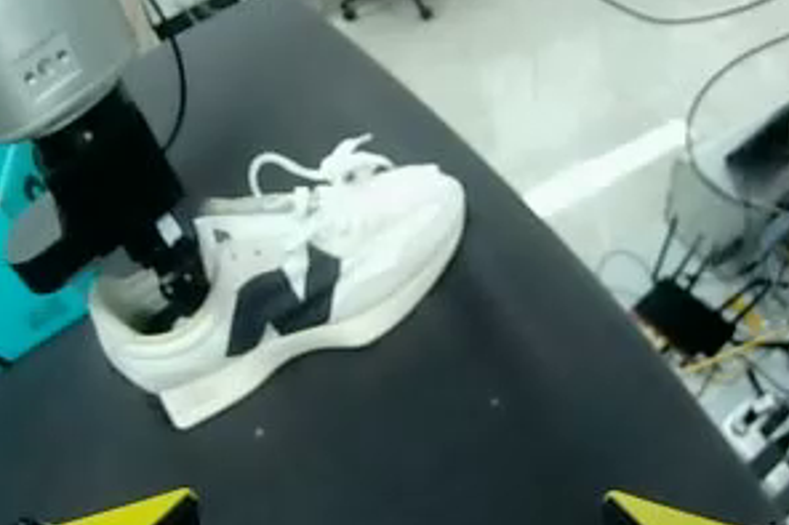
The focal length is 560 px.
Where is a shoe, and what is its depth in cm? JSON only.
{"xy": [315, 265], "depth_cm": 37.8}
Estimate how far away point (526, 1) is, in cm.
227.7
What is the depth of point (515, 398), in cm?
35.9
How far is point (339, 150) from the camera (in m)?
0.42
